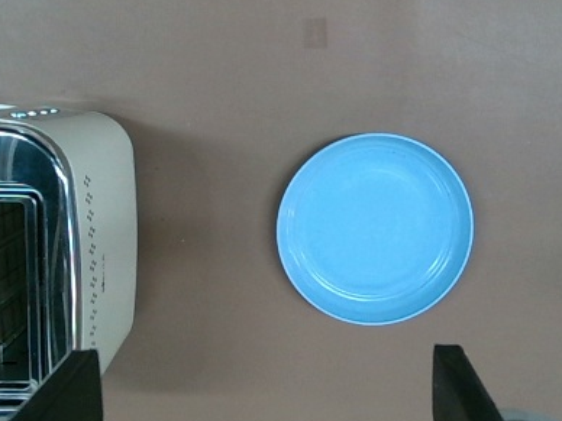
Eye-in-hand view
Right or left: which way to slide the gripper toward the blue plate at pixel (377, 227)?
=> right
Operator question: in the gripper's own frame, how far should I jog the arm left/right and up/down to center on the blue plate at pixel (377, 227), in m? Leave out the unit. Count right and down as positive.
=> (0.08, 0.06)
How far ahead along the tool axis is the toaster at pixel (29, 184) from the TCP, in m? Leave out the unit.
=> 0.22
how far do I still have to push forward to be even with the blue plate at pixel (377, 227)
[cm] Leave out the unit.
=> 41
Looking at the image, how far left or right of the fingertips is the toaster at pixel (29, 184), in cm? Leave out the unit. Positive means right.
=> -18
